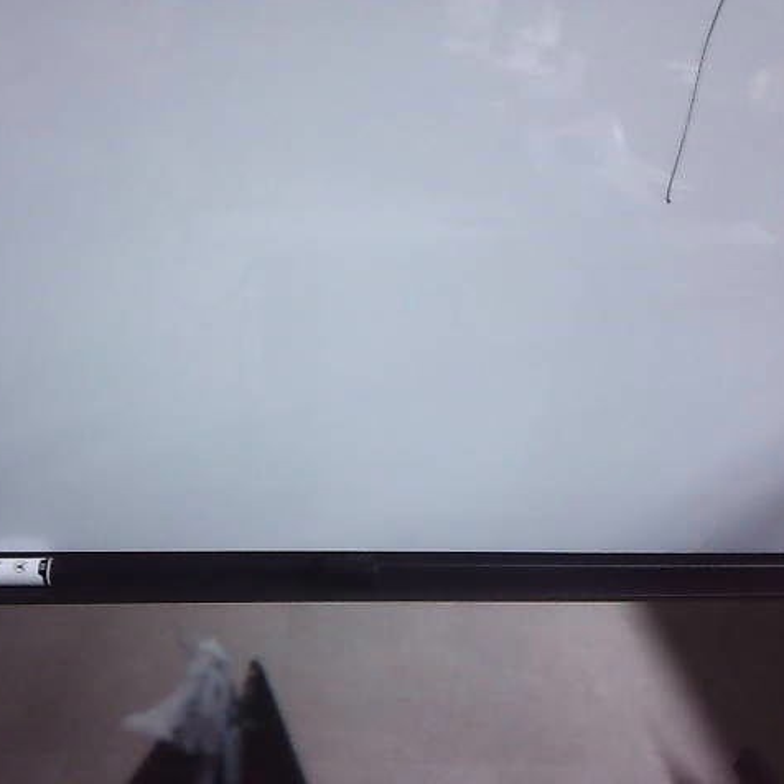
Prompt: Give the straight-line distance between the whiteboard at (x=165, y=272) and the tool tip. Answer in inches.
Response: 11.8

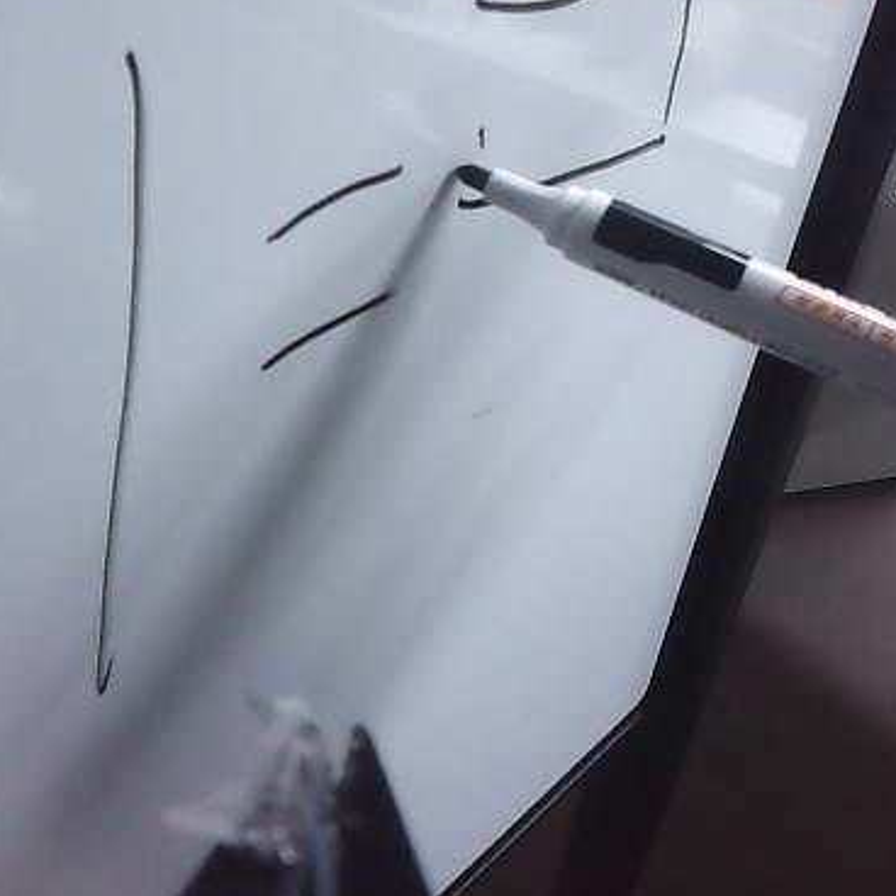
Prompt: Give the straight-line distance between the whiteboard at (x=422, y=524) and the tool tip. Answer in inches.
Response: 7.4

